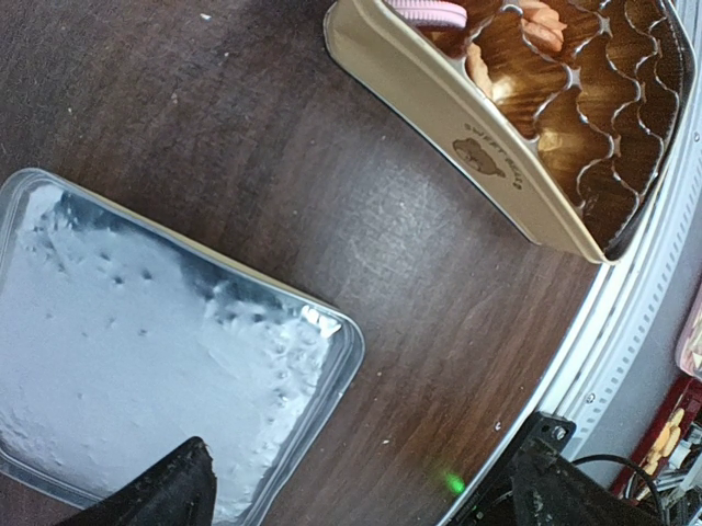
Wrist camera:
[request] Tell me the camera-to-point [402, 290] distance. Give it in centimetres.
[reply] The camera is 18.7 centimetres from point [402, 290].
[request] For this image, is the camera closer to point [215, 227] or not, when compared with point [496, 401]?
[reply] Yes.
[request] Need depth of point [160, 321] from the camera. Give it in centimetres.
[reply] I'd say 15.0 centimetres.
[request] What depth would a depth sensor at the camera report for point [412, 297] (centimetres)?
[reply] Roughly 19.0 centimetres.
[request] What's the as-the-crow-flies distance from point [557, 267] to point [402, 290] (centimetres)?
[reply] roughly 11.5 centimetres
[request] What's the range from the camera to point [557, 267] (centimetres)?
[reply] The camera is 22.0 centimetres from point [557, 267].
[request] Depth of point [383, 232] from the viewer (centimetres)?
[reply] About 17.5 centimetres.
